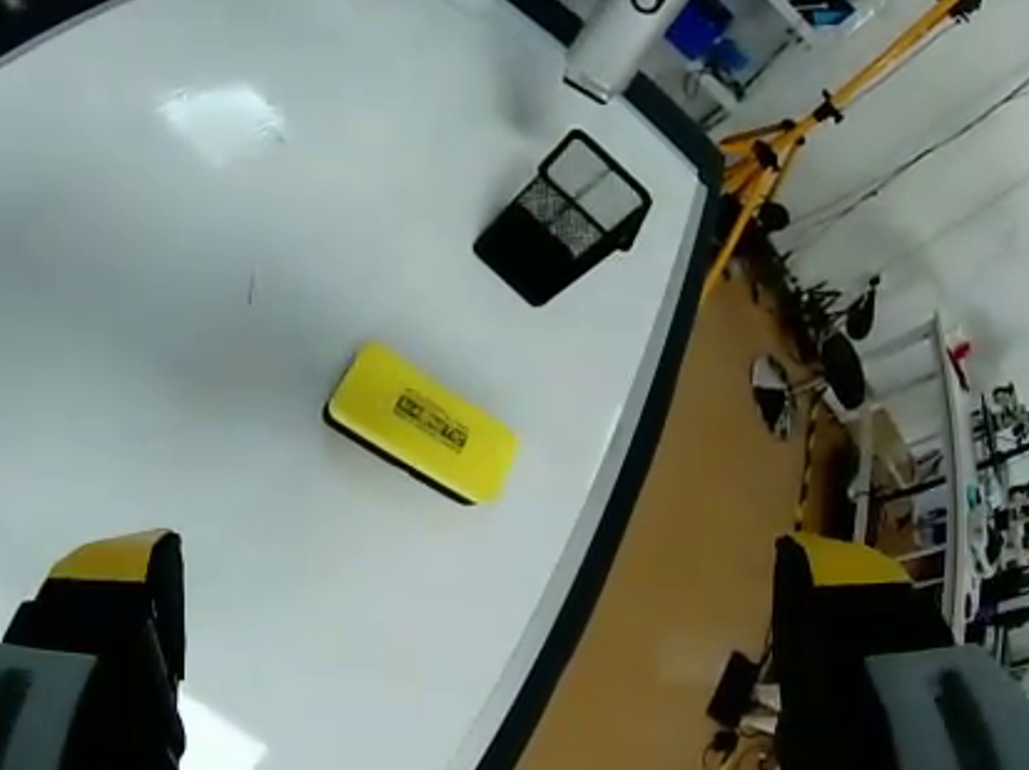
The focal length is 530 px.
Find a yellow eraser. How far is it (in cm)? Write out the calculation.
Position in the image: (402, 414)
Endpoints: (345, 378), (505, 478)
Size in pixels = sqrt((505 - 345)^2 + (478 - 378)^2) = 189 px
Real size: about 10.5 cm
Depth = focal length * real size / size in pixels = 530 * 10.5 / 189 = 29.4 cm
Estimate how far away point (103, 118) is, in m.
0.283
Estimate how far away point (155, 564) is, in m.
0.072
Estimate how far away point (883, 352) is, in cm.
186.2
